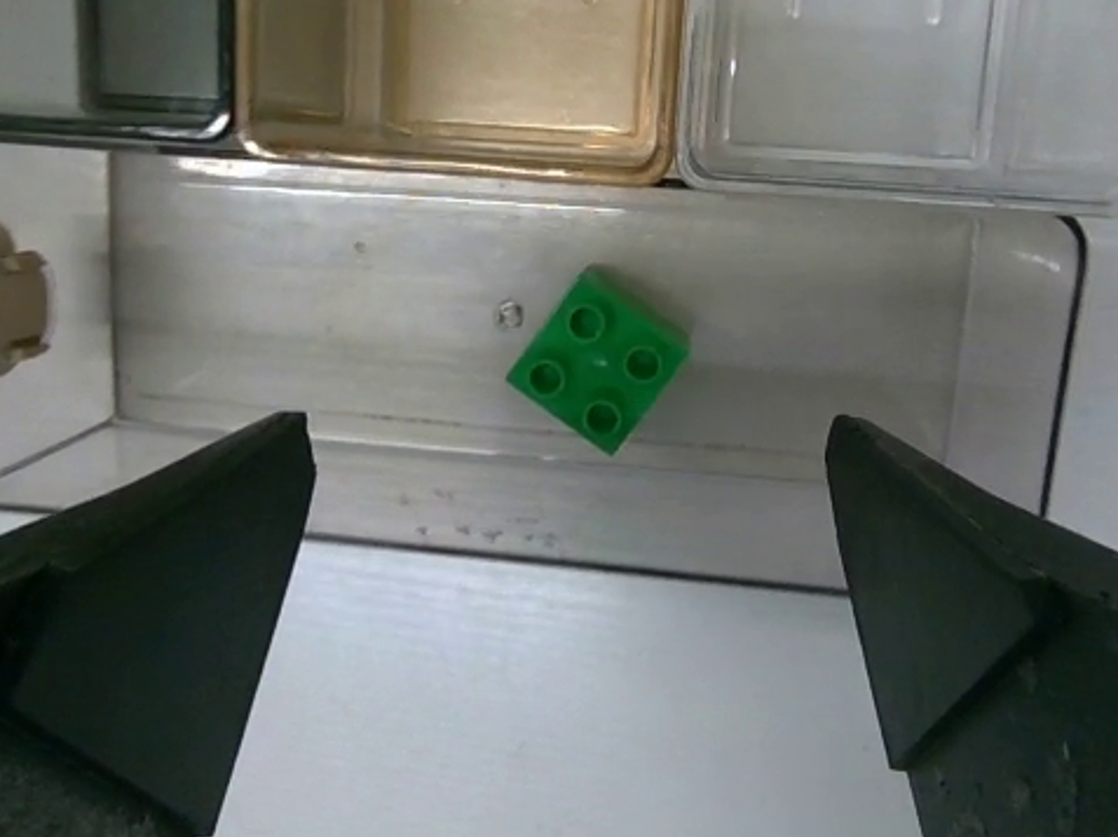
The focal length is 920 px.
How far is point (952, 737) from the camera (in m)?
0.097
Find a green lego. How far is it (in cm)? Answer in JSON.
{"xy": [605, 357], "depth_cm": 21.2}
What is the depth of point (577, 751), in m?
0.253
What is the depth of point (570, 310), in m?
0.209
